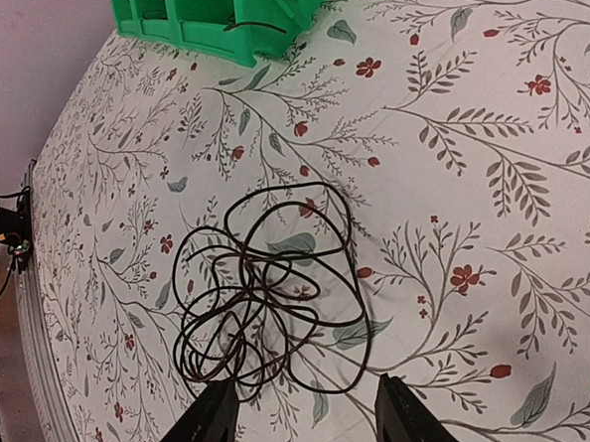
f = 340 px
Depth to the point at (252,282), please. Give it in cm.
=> about 20.5 centimeters
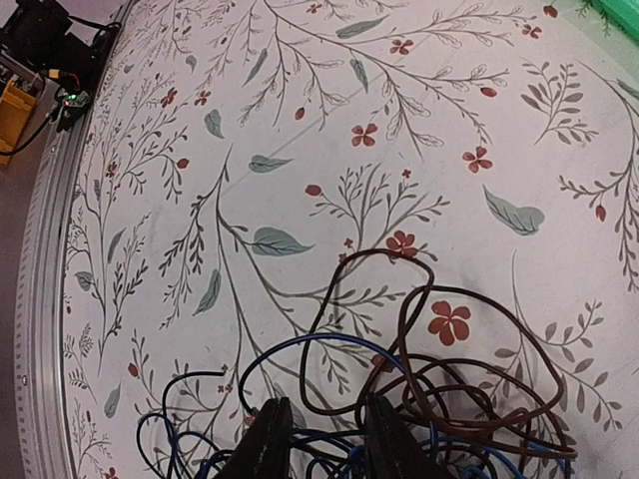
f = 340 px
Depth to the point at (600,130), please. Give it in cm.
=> about 11.1 centimeters
